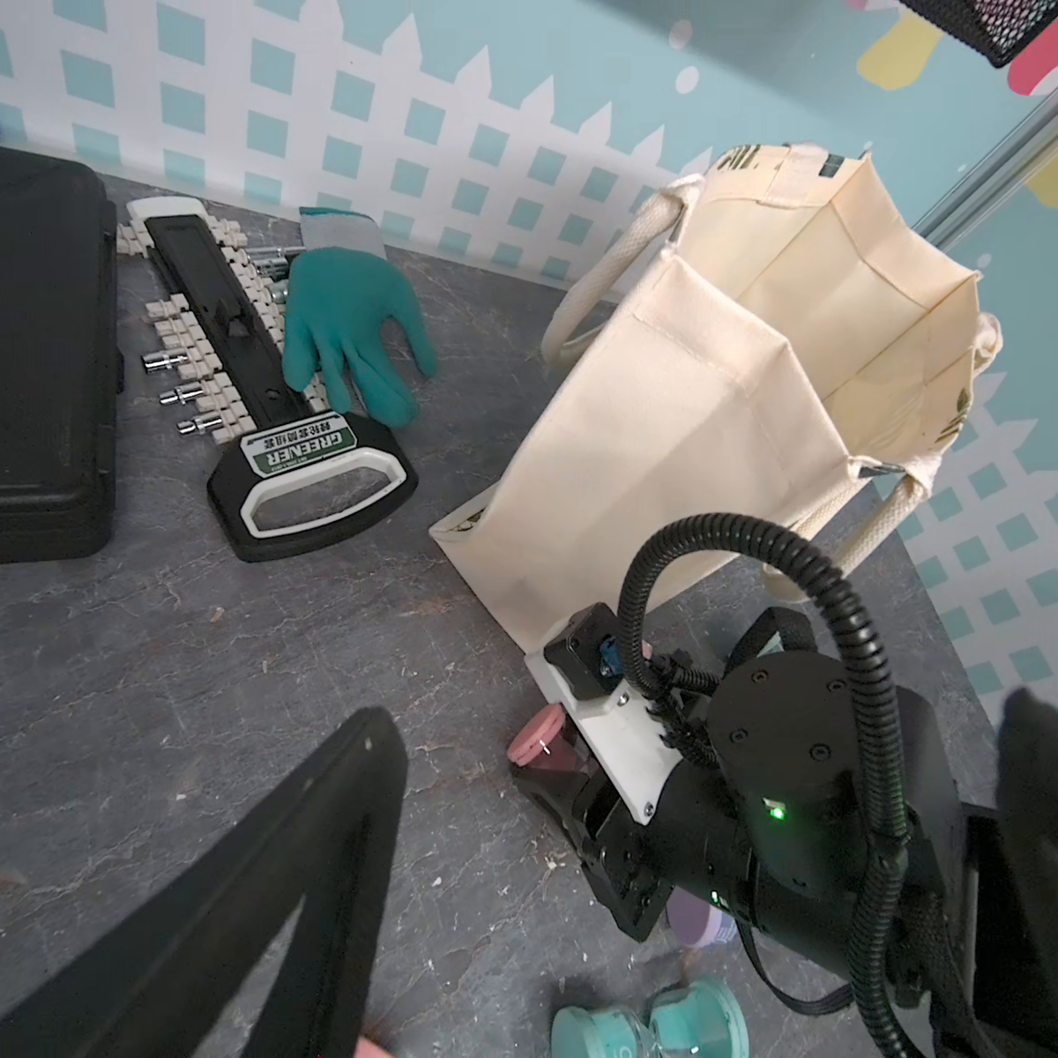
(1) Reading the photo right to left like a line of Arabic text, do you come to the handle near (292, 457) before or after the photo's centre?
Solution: after
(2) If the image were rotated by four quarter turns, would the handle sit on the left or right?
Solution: left
